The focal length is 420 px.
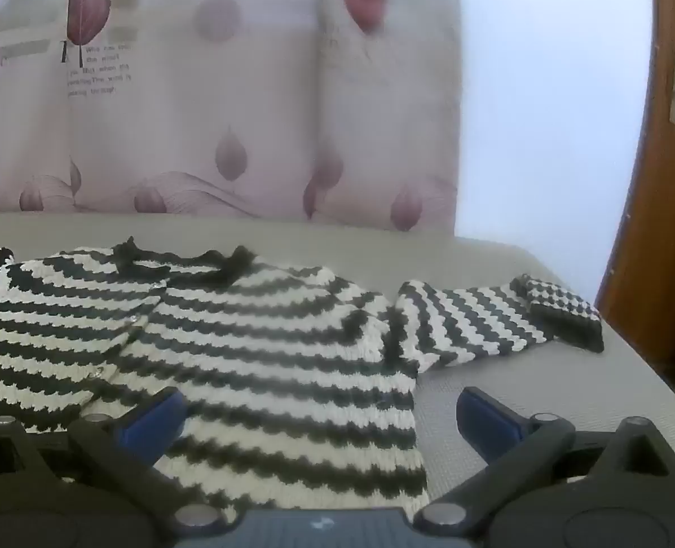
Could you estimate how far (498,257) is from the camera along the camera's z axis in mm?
636

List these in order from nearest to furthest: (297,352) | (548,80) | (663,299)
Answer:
(297,352), (548,80), (663,299)

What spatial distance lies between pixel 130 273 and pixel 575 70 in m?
0.74

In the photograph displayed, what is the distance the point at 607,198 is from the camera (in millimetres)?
706

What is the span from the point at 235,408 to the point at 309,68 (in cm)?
46.7

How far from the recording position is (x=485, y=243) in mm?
686

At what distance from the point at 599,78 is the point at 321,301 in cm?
65.4

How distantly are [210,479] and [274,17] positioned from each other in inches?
21.68

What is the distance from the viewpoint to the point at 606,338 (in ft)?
1.47

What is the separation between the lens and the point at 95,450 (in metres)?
0.07

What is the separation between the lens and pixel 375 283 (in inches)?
18.76

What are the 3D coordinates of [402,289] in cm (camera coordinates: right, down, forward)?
(7.0, 1.6, 44.8)

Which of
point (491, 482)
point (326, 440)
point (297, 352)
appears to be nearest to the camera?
point (491, 482)

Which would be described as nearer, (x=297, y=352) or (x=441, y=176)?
(x=297, y=352)

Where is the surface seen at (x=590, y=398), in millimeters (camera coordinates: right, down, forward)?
(237, 114, 331)

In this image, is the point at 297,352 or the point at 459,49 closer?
the point at 297,352

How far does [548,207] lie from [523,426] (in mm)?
721

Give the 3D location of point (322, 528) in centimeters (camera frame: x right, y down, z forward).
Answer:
(-0.2, 3.6, 5.2)

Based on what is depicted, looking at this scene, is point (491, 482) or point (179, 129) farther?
point (179, 129)

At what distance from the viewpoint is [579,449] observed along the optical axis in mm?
74

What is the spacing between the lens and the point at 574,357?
1.302 feet

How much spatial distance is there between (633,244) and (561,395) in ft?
2.12

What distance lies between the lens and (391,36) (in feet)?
1.66
